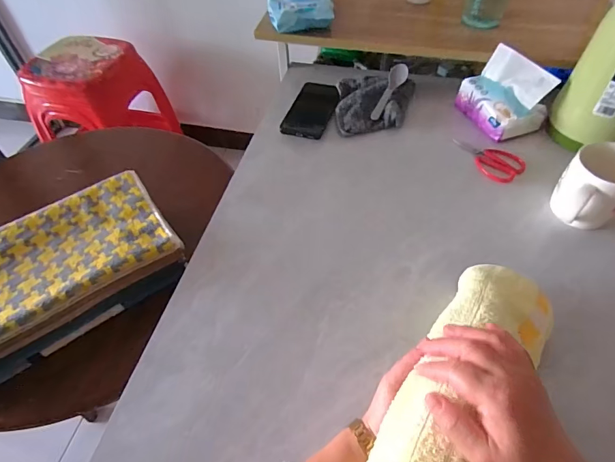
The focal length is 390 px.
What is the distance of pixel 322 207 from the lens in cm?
59.4

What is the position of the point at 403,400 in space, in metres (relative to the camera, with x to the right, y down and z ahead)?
(0.084, 0.147, 0.338)

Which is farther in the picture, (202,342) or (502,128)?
(502,128)

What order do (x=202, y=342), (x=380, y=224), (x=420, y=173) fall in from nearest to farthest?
1. (x=202, y=342)
2. (x=380, y=224)
3. (x=420, y=173)

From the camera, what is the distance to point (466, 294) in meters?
0.405

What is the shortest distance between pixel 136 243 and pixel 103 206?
9.9 centimetres

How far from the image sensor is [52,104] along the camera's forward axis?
3.748ft

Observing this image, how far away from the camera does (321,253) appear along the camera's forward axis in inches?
21.50

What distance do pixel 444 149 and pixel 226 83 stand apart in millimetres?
1094

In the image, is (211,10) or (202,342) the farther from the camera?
(211,10)

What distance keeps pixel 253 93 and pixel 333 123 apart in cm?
92.8

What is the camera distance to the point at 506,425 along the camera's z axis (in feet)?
0.920

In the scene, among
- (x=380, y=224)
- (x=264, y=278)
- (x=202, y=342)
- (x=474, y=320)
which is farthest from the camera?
(x=380, y=224)

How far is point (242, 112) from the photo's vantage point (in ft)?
5.072

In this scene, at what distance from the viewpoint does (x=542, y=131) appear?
0.659 meters

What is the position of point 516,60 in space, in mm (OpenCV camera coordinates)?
(338, -275, 632)

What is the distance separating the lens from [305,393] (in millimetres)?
428

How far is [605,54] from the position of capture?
0.549m

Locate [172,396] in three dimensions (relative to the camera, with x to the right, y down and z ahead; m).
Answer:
(-0.147, 0.179, 0.425)

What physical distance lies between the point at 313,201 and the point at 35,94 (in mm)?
1023

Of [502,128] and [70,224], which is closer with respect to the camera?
[70,224]

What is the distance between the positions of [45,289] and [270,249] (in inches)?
11.15

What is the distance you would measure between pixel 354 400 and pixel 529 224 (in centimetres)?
36.1
